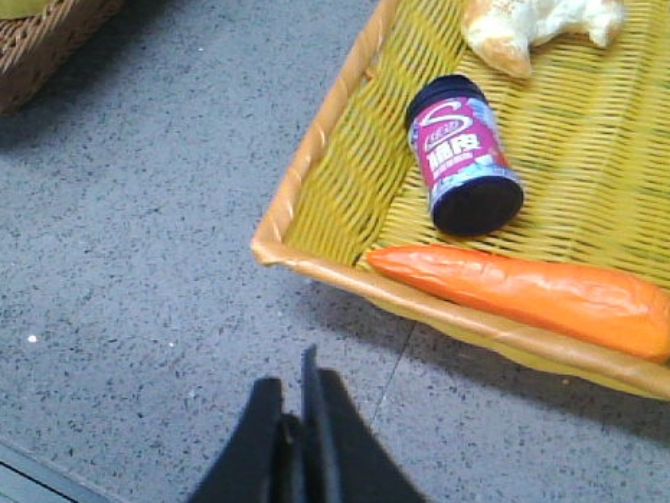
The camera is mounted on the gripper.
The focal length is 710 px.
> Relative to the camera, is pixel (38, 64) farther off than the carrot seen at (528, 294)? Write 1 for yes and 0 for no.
1
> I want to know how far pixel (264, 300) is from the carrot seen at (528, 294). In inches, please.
5 in
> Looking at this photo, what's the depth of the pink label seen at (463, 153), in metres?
0.36 m
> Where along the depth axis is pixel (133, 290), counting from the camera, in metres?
0.38 m
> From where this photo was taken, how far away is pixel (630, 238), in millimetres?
393 mm
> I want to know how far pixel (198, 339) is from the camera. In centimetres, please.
36 cm
